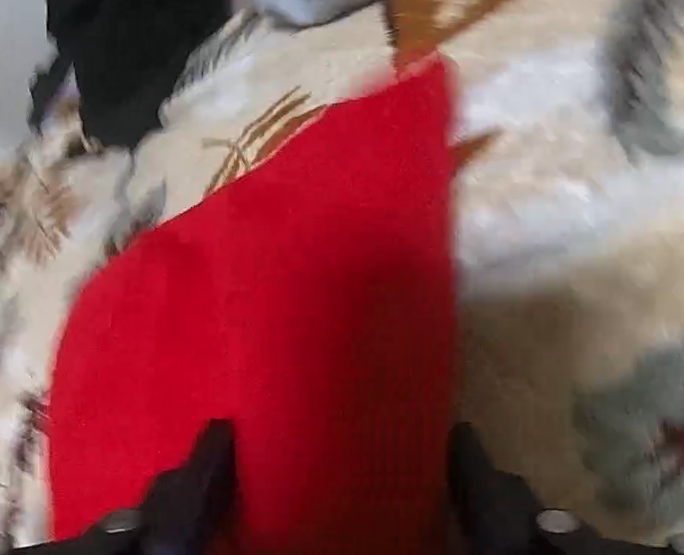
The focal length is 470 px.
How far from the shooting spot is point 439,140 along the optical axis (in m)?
0.17

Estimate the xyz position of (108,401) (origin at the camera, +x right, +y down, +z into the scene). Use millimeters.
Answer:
(-96, 50, 172)

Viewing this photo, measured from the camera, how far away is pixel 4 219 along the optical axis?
1.969 ft

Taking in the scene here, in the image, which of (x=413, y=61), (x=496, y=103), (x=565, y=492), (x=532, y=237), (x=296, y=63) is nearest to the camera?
(x=565, y=492)

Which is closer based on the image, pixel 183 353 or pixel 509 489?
pixel 509 489

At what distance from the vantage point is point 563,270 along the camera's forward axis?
132mm

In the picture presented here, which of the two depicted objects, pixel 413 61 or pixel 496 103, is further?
pixel 413 61

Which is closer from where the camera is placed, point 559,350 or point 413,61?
point 559,350

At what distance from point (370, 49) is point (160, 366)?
19.2 centimetres

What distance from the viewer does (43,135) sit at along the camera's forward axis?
0.53 meters

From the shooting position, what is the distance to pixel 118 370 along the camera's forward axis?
0.18 meters

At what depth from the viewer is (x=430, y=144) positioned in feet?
0.56

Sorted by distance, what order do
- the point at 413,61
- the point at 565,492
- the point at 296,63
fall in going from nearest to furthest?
1. the point at 565,492
2. the point at 413,61
3. the point at 296,63

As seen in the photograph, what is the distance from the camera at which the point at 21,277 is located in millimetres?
464

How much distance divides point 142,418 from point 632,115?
209 millimetres

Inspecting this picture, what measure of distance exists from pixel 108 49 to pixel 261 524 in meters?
0.44

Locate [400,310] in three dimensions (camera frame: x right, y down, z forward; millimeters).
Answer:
(17, 10, 137)

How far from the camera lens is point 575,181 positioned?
141mm

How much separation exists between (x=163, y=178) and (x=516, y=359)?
0.910 feet

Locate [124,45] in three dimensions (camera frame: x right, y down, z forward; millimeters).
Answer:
(-203, -222, 370)

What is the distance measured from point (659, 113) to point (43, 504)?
1.330ft

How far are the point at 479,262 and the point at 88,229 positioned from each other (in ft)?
1.24

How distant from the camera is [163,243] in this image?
0.655 feet
